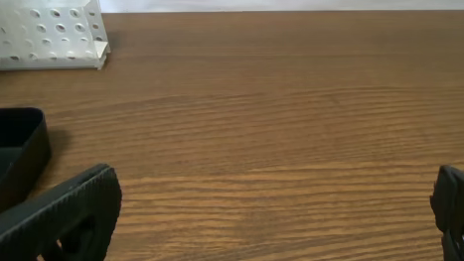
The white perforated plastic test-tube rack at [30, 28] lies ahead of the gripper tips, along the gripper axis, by 28.0 centimeters.
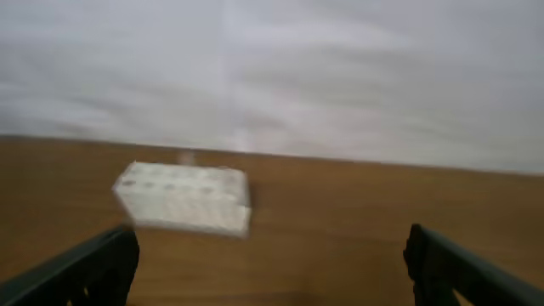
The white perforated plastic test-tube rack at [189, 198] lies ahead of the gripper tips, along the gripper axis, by 21.3 centimeters.
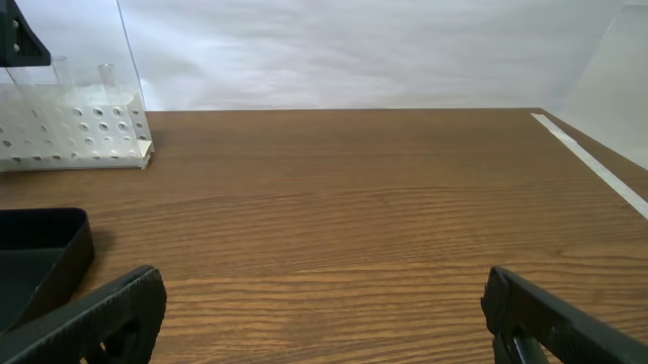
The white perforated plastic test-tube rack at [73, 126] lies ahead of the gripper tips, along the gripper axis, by 28.0 centimeters.
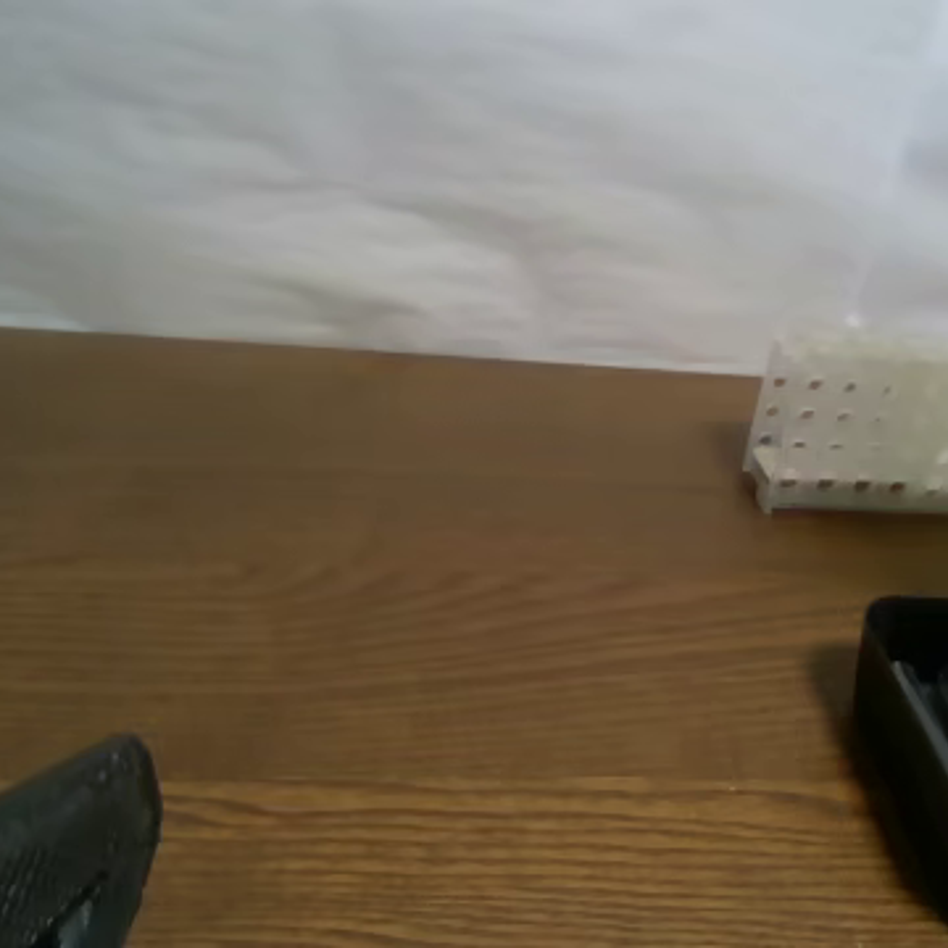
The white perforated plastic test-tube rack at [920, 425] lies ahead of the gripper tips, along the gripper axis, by 37.4 centimeters.
